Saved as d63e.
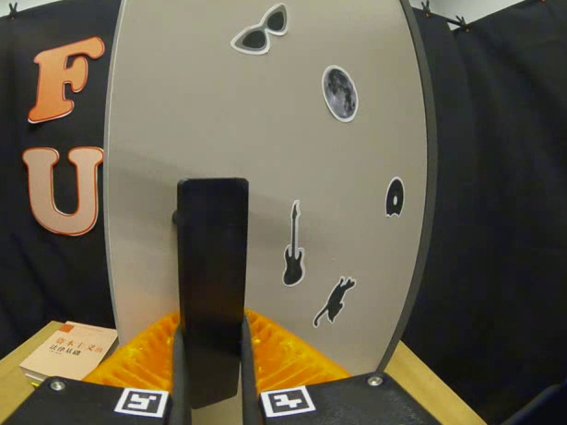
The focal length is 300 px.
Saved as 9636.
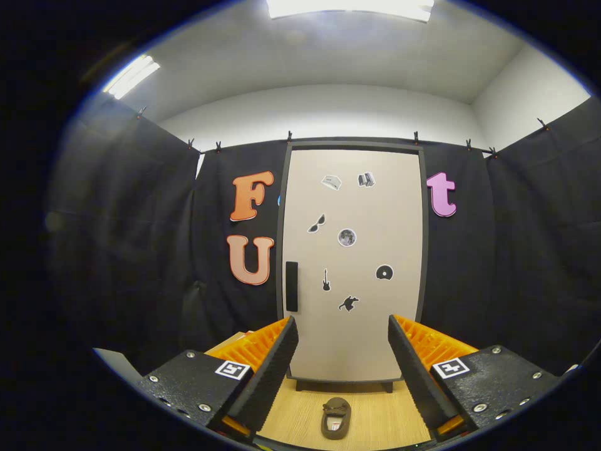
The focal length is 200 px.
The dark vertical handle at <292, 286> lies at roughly 46.0 cm from the camera.
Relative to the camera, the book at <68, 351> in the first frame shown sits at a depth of 45.9 cm.
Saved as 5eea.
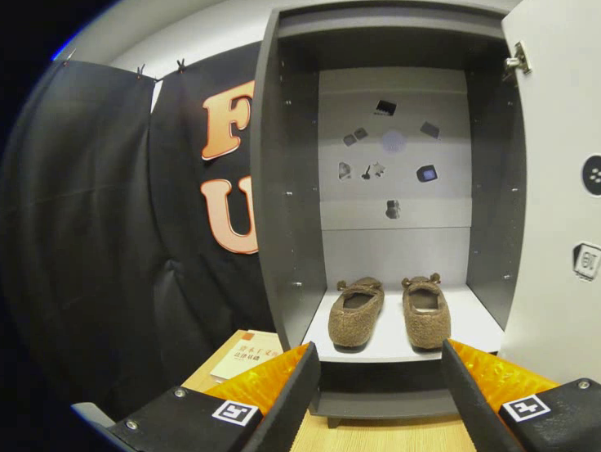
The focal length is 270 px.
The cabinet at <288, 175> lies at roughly 40.7 cm from the camera.
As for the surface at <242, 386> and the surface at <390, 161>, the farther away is the surface at <390, 161>.
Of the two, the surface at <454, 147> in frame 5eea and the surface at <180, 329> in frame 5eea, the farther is the surface at <180, 329> in frame 5eea.
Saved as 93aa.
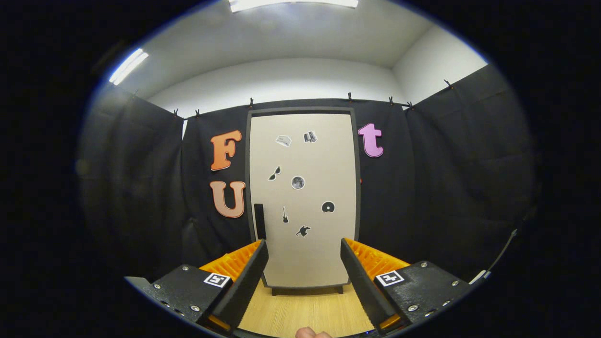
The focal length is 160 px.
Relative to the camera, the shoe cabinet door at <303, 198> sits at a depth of 47.3 cm.
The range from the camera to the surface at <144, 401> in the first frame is 6.1 cm.
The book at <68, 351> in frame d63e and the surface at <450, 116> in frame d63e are 135.2 cm apart.
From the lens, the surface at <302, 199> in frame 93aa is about 47.3 cm away.
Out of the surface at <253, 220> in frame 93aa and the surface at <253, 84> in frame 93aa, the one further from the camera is the surface at <253, 84> in frame 93aa.
